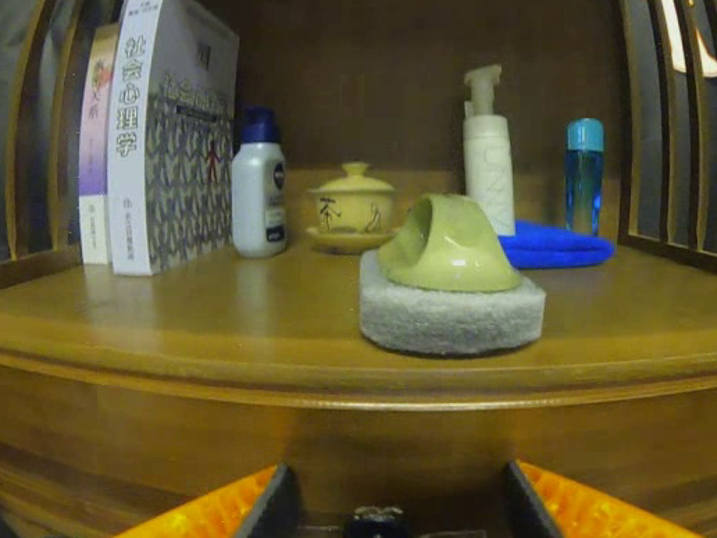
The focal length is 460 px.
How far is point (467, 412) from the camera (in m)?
0.139
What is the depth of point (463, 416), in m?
0.139
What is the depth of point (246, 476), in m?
0.144
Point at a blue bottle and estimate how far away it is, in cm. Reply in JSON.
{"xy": [587, 128], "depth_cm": 35.5}
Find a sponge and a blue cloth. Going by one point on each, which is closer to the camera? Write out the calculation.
Sponge: at (438, 323), depth ≈ 15.7 cm
Blue cloth: at (544, 246), depth ≈ 31.7 cm
Depths: 15.7 < 31.7
Closer: sponge
